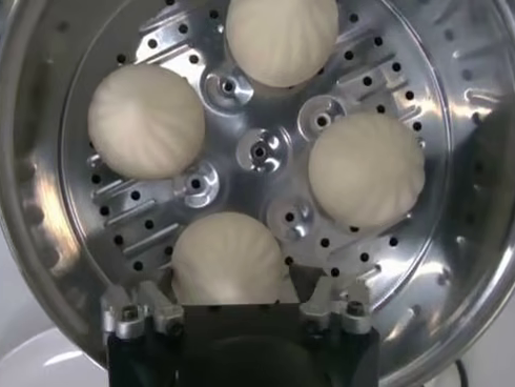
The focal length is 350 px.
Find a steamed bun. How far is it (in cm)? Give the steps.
Location: (144, 120)
Edges: (88, 120), (204, 120)
Apparent size = 204 - 88 = 116 px
True size ≈ 7.3 cm
Depth = focal length * true size / apparent size = 350 * 7.3 / 116 = 22.0 cm
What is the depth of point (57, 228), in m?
0.223
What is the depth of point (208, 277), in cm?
22.9
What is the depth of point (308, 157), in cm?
24.8
